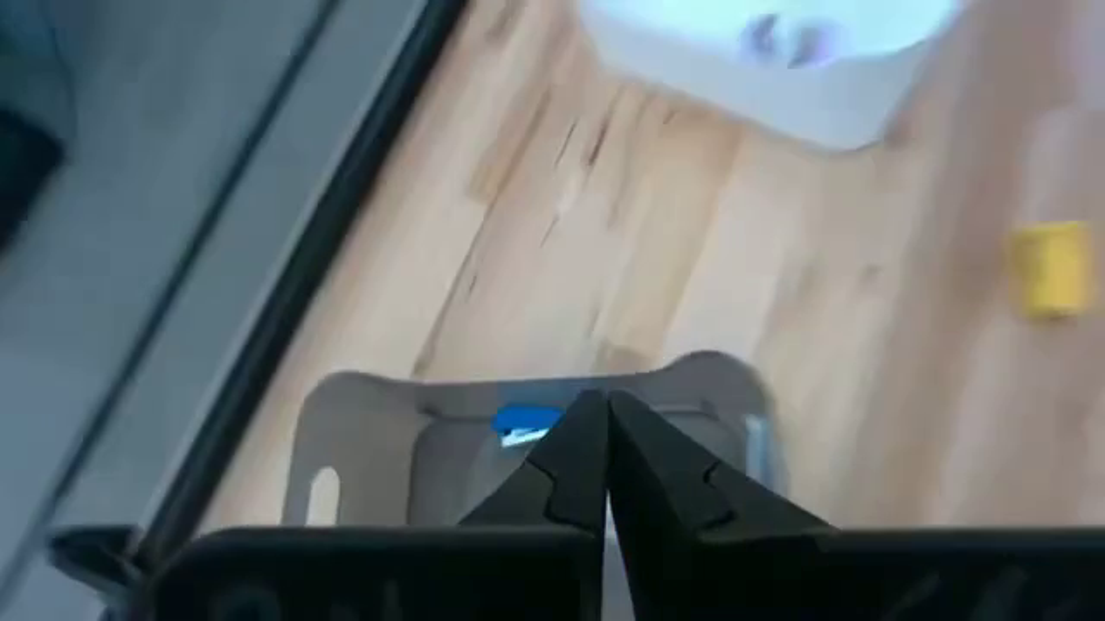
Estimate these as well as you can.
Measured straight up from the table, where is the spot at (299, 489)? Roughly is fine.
3 inches

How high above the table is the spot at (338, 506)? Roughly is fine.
2 inches

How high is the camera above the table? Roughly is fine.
11 inches

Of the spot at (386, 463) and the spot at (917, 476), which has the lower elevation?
the spot at (917, 476)

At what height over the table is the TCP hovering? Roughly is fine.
7 inches

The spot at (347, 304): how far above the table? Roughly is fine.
0 inches

